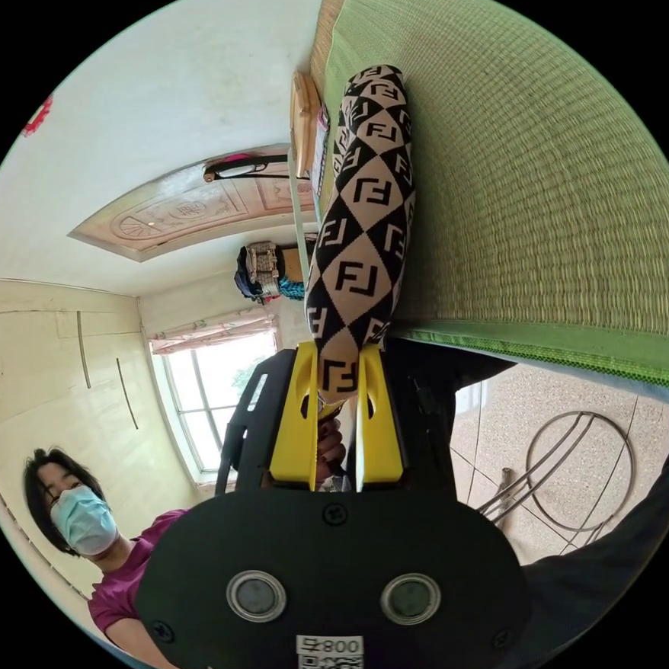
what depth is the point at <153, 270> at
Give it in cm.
217.8 cm.
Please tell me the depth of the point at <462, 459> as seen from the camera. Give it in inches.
39.6 in.
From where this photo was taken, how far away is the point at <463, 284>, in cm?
17.8 cm.
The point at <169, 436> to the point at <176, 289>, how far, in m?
2.632 m.
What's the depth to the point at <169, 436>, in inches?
119.3 in.
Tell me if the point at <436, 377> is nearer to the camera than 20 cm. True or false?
False.
